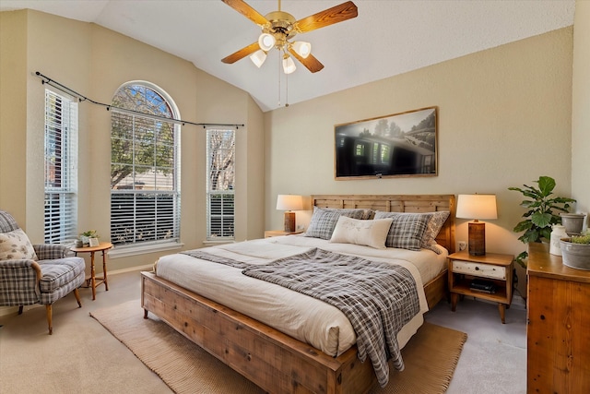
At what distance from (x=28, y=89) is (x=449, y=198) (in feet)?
15.7

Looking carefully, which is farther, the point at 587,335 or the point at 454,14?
the point at 454,14

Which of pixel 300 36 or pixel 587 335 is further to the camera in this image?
pixel 300 36

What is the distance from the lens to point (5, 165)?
2930 millimetres

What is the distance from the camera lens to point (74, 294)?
3.41 m

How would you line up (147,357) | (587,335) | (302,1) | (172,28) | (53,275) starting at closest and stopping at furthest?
(587,335) < (147,357) < (53,275) < (302,1) < (172,28)

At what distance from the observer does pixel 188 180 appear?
16.3 feet

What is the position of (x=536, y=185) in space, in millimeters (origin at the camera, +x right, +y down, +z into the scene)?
(2418, -111, 2871)

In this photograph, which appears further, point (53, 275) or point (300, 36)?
point (300, 36)

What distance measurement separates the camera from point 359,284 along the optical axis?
1.86 meters

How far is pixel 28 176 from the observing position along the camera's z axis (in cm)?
305

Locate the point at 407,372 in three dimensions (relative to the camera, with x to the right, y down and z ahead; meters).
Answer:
(0.77, 1.20, 1.96)

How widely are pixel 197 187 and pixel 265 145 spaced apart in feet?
4.86

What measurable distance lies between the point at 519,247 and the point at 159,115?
5214 mm

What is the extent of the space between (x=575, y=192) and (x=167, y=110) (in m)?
5.35

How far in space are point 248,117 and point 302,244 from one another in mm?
2879

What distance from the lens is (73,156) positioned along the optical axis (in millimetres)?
3758

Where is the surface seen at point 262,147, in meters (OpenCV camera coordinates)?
(-0.62, -0.95, 5.46)

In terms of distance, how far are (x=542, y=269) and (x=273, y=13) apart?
2.41 m

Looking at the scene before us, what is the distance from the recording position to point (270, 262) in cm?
240

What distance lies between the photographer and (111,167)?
416 cm

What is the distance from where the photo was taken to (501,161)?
3.05 meters

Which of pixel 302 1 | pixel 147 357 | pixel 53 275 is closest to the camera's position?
pixel 147 357
